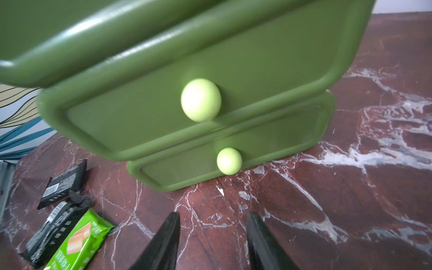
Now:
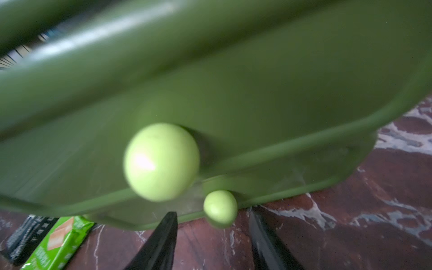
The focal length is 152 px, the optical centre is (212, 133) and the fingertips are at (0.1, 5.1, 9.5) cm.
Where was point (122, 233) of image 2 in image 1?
[137, 239]
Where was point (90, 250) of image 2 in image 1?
[107, 255]
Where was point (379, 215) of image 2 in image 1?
[390, 231]
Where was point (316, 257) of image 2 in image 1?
out of view
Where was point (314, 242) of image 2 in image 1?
[327, 255]
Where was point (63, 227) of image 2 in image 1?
[81, 232]
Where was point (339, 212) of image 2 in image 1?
[351, 226]
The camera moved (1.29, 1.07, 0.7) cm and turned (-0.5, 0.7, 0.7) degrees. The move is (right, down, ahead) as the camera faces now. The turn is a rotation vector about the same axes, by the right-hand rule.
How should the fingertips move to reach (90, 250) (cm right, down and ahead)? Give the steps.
In image 1: (107, 255)
Lens distortion: small
With the camera's turn undone = (107, 255) rotated by (0.5, -0.7, -0.7) degrees = (106, 255)
Shift in x = 106 - 90 = 16 px
Pixels from centre = 106 - 212 = -106 px
Depth = (focal length · move right - pixels from centre · move ahead) / shift = (152 · 1.29 - (-106) · 0.7) / 16 = (196.08 - (-74.2)) / 16 = 270.28 / 16 = 16.9 cm
Right of the camera ≈ -13.6 cm
Down from the camera ≈ 12.2 cm
Offset = (right, down, depth) - fingertips = (-13.6, 12.2, 16.9) - (0.1, 5.1, 9.5) = (-13.7, 7.1, 7.4) cm
If I closed now, would that point be between the fingertips? no
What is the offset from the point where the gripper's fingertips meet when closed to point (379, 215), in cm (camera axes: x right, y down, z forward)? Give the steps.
In image 1: (390, 231)
Lens distortion: small, but non-square pixels can throw off triangulation
Estimated depth ≈ 11.0 cm
Right of the camera ≈ 12.1 cm
Down from the camera ≈ 5.6 cm
Offset = (right, down, depth) - fingertips = (12.1, 5.6, 11.0) - (0.1, 5.1, 9.5) = (12.0, 0.5, 1.5) cm
If I closed now, would that point be between the fingertips? no
